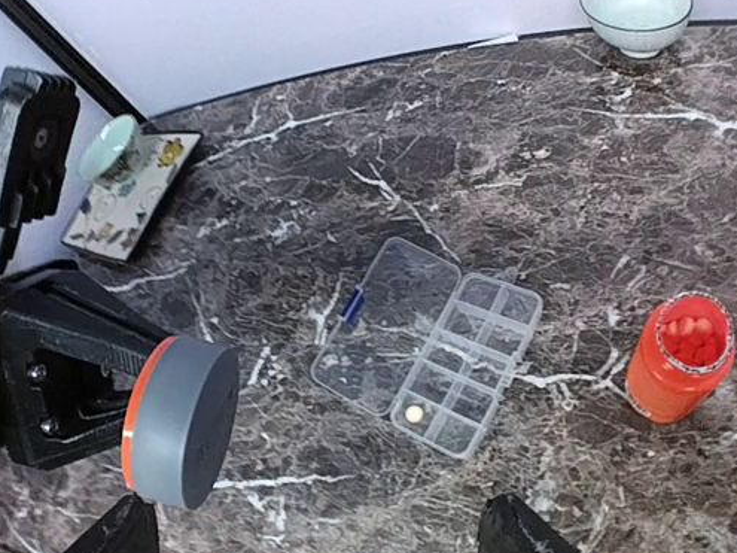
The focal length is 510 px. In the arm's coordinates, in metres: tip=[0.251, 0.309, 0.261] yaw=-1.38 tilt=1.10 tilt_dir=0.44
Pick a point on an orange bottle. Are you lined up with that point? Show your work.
Orange bottle: at (682, 358)
Where the gripper would land if lowered straight down: (493, 547)
Error right in the picture ≈ 0.120 m
Error up in the picture ≈ 0.066 m
Picture right, in the arm's axes = (cos(yaw), sin(yaw)) = (cos(-1.38), sin(-1.38)) = (0.190, -0.982)
Picture up, in the arm's axes = (-sin(yaw), cos(yaw)) = (0.982, 0.190)
Move = error right × picture right + error up × picture up = 0.120 × (0.190, -0.982) + 0.066 × (0.982, 0.190) = (0.088, -0.105) m
Goal = tip + move = (0.251, 0.309) + (0.088, -0.105) = (0.339, 0.204) m
Length of the move = √(0.088² + (-0.105)²) = 0.137 m
Lined up (within 0.02 m)? 0.137 ≥ 0.02, so no
